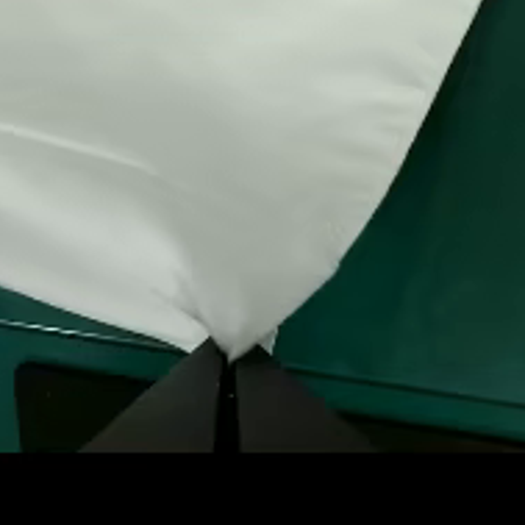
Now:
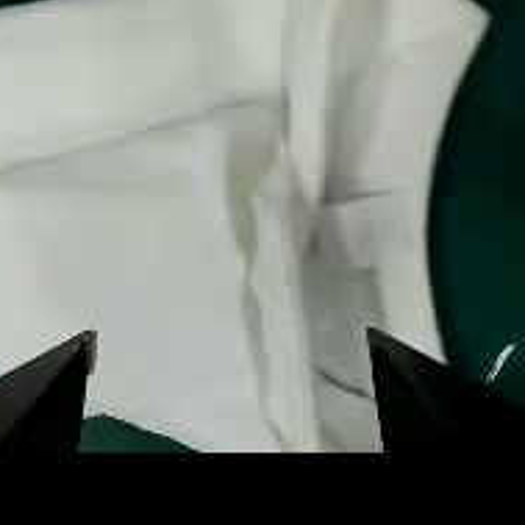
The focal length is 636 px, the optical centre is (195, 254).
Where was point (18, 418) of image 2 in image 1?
on the gripper
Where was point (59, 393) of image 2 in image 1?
on the gripper
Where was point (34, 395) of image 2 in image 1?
on the gripper
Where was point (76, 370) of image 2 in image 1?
on the gripper
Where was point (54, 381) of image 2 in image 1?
on the gripper
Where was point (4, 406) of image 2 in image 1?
on the gripper
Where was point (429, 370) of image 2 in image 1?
on the gripper
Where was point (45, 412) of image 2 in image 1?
on the gripper
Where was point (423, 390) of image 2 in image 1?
on the gripper
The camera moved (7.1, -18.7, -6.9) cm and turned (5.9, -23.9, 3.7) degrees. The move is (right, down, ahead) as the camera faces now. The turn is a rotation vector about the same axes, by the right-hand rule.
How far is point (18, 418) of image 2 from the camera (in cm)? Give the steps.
In image 1: it moves with the camera, so can't triangulate
Depth ≈ 12.1 cm
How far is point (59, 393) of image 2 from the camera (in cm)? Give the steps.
In image 1: it moves with the camera, so can't triangulate
Depth ≈ 14.2 cm
